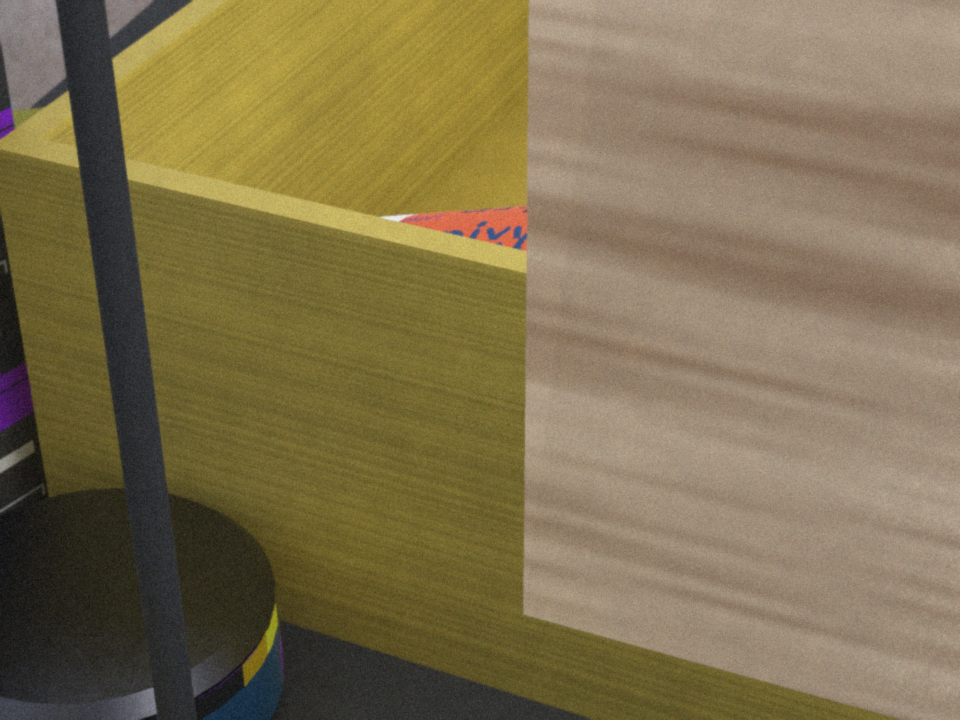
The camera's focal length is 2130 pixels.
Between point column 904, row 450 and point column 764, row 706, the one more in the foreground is point column 904, row 450.
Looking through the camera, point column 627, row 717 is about 50 centimetres away.
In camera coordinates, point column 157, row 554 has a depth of 35 centimetres.
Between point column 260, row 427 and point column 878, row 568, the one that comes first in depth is point column 878, row 568.
